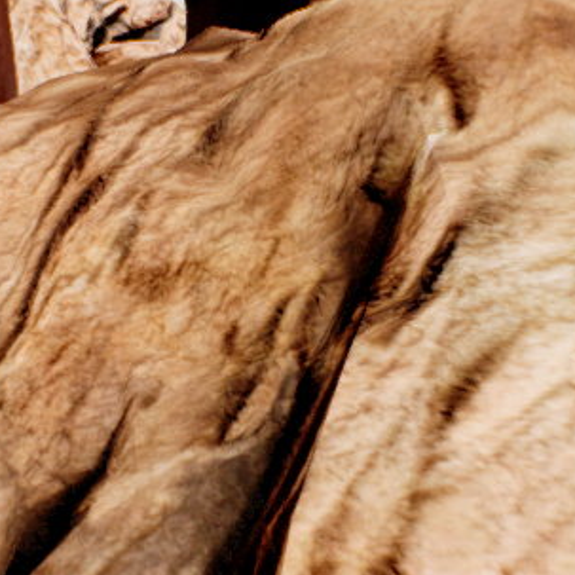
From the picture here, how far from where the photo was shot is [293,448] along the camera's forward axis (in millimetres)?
3741

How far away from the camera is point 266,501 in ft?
12.0

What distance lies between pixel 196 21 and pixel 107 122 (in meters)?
4.55

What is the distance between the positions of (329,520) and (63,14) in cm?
3643

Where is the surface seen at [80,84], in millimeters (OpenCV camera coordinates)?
(-2180, -2134, 6096)

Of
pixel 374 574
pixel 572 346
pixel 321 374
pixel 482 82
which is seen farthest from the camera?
pixel 482 82

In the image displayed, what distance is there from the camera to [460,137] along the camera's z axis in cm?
427

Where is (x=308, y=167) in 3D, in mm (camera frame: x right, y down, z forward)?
(134, -896, 4538)

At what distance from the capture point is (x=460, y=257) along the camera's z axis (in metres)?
3.36

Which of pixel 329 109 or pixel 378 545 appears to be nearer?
pixel 378 545

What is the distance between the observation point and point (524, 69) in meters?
4.48

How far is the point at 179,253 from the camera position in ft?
14.8

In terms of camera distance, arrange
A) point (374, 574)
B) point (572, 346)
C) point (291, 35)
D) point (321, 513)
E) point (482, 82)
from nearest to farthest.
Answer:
point (374, 574) < point (321, 513) < point (572, 346) < point (482, 82) < point (291, 35)

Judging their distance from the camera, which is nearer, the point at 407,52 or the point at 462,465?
the point at 462,465

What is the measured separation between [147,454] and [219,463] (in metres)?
0.51

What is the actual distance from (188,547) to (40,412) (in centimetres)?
156

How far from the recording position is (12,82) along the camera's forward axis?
9.68m

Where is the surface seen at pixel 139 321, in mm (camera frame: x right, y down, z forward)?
(-1154, 257, 4579)

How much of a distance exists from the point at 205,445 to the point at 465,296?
78.4 inches

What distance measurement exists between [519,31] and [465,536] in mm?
3776

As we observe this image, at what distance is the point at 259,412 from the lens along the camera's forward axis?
4.07 m

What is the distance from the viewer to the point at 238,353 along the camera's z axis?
4.40 meters
